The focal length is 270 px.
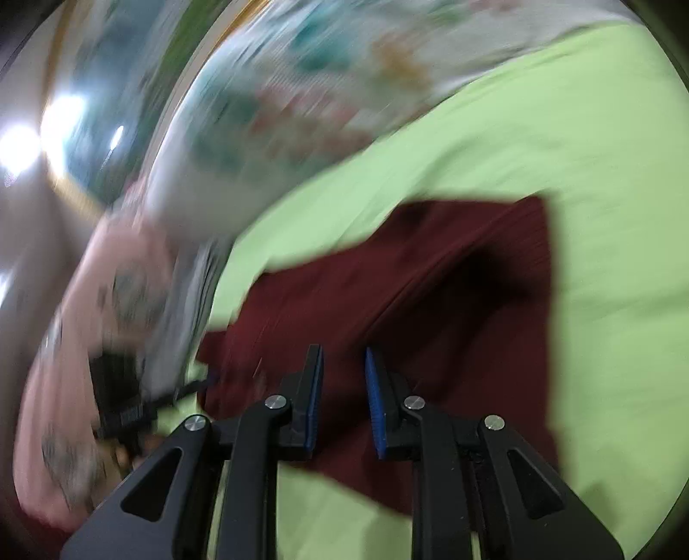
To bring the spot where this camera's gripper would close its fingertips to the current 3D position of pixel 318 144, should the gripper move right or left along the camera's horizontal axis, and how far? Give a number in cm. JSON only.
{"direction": "left", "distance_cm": 4.7}

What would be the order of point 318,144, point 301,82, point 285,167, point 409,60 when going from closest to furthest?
point 409,60 → point 301,82 → point 318,144 → point 285,167

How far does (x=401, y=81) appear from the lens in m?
0.340

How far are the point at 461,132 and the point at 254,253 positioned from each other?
0.460 meters

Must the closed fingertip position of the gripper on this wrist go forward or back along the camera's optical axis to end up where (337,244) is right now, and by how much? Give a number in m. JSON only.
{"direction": "forward", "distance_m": 0.233}

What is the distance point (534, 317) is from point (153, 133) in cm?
114.8

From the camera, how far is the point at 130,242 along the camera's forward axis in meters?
0.658

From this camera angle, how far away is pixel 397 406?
0.076 m

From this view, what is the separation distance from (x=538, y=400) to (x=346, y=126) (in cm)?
48.3

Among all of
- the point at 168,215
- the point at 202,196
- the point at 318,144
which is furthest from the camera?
the point at 168,215

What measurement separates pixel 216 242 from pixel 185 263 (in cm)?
18.3

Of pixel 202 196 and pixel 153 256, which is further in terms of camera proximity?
pixel 153 256

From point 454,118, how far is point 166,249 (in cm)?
90.5

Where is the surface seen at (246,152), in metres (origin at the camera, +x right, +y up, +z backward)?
(-0.204, 0.279, -0.490)

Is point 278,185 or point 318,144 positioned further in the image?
point 278,185

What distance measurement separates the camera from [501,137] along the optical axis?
0.699 feet

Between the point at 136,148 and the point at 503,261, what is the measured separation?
49.10 inches

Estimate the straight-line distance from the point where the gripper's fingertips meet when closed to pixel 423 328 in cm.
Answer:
5.0

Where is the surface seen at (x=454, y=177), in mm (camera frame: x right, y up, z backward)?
(123, 114, -254)

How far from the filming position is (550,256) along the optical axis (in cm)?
13.0

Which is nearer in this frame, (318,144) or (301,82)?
(301,82)

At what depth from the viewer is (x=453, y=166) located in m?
0.257

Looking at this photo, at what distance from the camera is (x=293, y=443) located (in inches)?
2.48

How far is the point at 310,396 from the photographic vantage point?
8.1 cm

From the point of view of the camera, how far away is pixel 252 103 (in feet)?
1.306

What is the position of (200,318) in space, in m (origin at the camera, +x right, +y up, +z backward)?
(-0.359, -0.090, -0.600)

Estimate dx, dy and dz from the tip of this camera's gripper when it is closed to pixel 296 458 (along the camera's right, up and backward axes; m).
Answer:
(-0.014, -0.014, 0.066)
